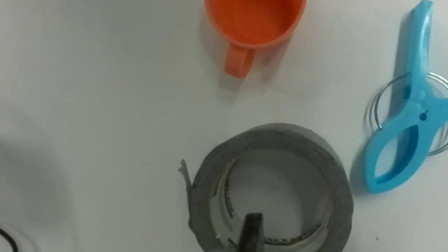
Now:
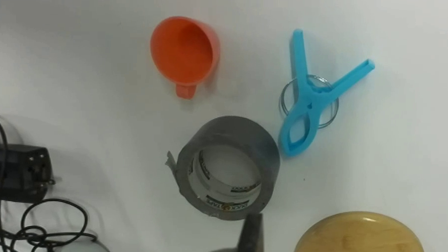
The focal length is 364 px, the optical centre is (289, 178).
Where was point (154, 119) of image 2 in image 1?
[169, 112]
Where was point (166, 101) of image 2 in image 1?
[196, 88]
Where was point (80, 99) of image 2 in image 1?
[65, 66]
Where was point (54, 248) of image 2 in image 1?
out of view
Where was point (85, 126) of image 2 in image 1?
[60, 108]
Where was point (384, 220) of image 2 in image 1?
out of view
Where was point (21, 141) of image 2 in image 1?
out of view
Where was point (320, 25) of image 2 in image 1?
out of view
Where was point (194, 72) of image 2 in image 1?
[261, 31]
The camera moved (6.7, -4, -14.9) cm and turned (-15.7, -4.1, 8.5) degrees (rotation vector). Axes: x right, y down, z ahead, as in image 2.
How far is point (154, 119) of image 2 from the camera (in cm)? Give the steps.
In image 1: (169, 112)
Lens distortion: small
Corrected for the turn = (169, 112) rotated by (15.7, 4.1, -8.5) degrees = (172, 23)
Disparity in y = 23 - 119 = -96 px
Pixels from centre = 23 - 178 = -155 px
Depth = (focal length * move down - pixels from centre * move ahead) / disparity = (364 * (-4) - (-155) * (-14.9)) / (-96) = (-1456 - 2309.5) / (-96) = -3765.5 / (-96) = 39.2 cm
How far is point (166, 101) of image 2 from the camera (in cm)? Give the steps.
In image 1: (196, 88)
Lens distortion: small
Corrected for the turn = (196, 88) rotated by (15.7, 4.1, -8.5) degrees = (194, -10)
Disparity in y = -10 - 101 = -111 px
Pixels from centre = -10 - 178 = -188 px
Depth = (focal length * move down - pixels from centre * move ahead) / disparity = (364 * (-4) - (-188) * (-14.9)) / (-111) = (-1456 - 2801.2) / (-111) = -4257.2 / (-111) = 38.4 cm
